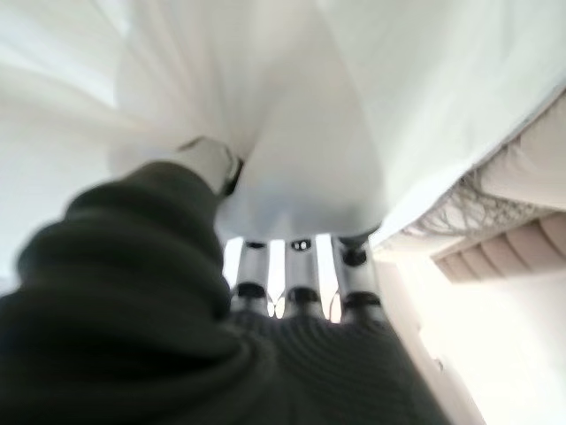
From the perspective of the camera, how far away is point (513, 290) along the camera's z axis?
118.7 cm

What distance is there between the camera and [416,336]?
6.068ft

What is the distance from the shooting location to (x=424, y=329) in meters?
1.822

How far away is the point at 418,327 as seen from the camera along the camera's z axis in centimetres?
185.1

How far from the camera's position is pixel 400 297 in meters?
1.989

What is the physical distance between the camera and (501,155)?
630mm
